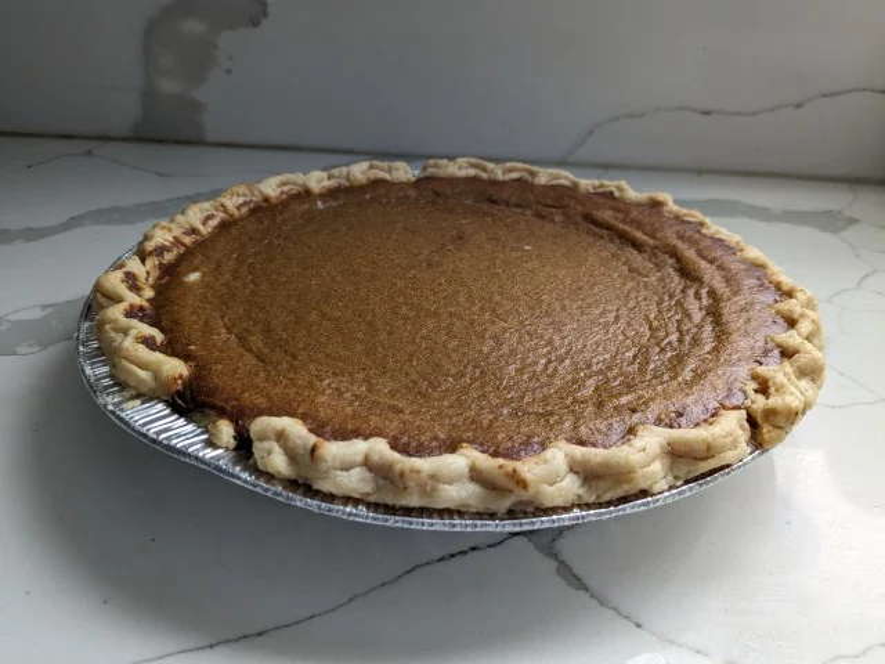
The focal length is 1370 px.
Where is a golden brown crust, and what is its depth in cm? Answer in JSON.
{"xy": [466, 464], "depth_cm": 41.2}
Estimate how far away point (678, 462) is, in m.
0.428
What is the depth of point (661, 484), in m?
0.423
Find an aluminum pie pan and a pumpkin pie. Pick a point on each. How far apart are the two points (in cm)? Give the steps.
Aluminum pie pan: pixel (292, 493), depth ≈ 41.2 cm
Pumpkin pie: pixel (466, 336), depth ≈ 49.3 cm
Difference in the image plane ≈ 7.1 cm
Depth difference = 49.3 - 41.2 = 8.1 cm
Total distance = sqrt(difference in the image plane^2 + depth difference^2) = sqrt(7.1^2 + 8.1^2) = 10.8 cm
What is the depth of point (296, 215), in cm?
59.9
